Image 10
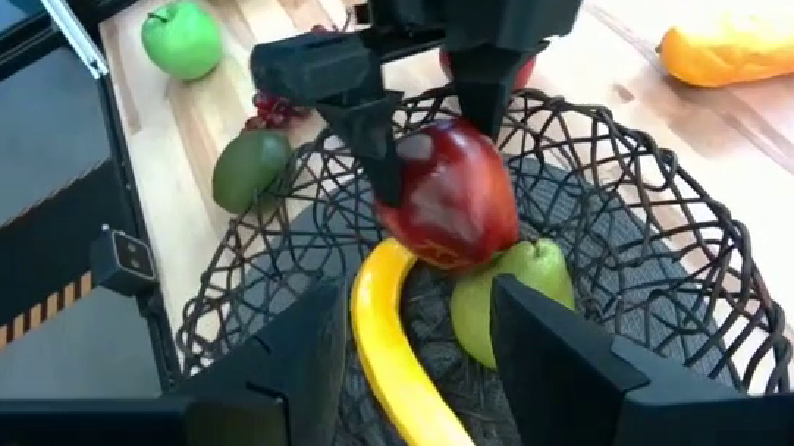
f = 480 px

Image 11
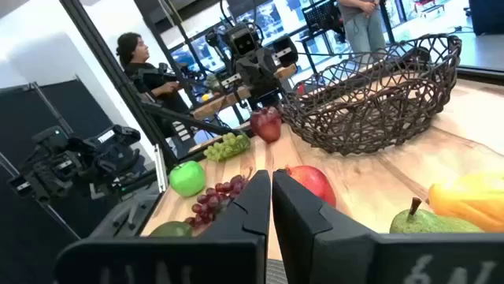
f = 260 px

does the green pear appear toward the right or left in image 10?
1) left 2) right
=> 2
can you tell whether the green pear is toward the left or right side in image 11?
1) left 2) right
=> 2
